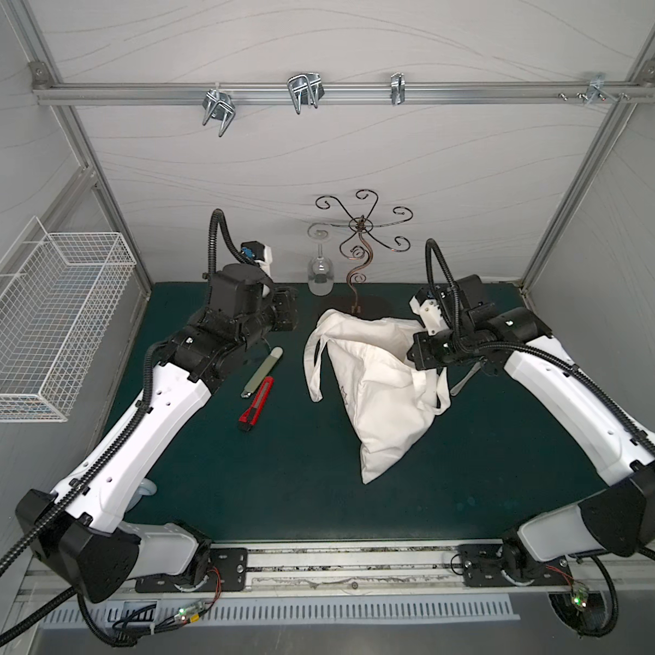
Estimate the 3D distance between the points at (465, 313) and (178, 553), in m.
0.564
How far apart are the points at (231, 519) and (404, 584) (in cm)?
36.9
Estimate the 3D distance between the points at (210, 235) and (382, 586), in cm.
69.5
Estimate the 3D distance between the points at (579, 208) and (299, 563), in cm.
107.2
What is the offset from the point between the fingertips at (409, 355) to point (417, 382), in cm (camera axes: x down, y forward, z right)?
4.2, -7.6, -0.2
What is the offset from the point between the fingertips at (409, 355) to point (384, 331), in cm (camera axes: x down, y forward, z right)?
-4.6, 7.1, -3.8
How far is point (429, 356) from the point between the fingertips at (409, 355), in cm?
10.5
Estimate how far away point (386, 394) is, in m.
0.847
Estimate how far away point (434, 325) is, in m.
0.719
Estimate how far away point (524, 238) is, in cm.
116.2
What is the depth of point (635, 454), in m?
0.429
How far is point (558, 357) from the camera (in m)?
0.510
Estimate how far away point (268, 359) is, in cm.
104.8
